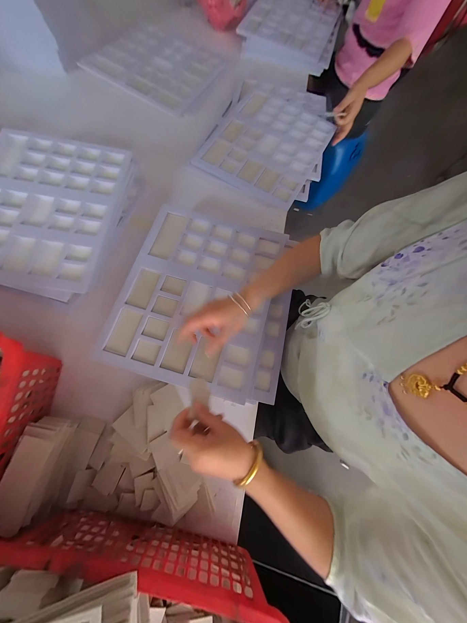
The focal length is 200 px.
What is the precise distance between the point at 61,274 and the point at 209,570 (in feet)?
2.094

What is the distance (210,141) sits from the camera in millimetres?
644

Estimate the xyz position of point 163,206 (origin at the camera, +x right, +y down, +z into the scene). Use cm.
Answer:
(-19.1, -28.4, 53.3)

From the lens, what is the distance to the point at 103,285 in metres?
0.518

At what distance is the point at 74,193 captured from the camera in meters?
0.505

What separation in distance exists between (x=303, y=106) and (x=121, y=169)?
692 mm

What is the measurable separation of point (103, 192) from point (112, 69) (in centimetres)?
57.3

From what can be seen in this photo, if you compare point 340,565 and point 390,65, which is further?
point 390,65

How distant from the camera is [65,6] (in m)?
0.659

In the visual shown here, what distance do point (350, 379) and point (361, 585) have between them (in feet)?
0.782

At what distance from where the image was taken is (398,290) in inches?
8.73

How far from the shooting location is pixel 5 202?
1.585 ft

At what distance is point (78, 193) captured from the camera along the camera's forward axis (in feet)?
1.660

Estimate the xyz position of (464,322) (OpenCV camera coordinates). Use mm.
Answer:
(195, 9, 166)

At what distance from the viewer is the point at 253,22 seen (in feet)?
2.764

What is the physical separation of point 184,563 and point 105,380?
0.392 metres

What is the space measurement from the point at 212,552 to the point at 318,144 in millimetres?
1129

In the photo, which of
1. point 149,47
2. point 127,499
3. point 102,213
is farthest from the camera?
point 149,47

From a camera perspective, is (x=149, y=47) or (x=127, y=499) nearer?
(x=127, y=499)

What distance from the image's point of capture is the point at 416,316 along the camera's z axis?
0.200 m

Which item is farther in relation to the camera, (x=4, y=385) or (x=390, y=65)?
(x=390, y=65)

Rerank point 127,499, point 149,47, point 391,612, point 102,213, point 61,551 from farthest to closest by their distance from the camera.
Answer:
1. point 149,47
2. point 102,213
3. point 127,499
4. point 61,551
5. point 391,612

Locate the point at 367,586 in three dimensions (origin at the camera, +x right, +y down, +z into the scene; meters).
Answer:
(0.156, 0.320, 0.229)
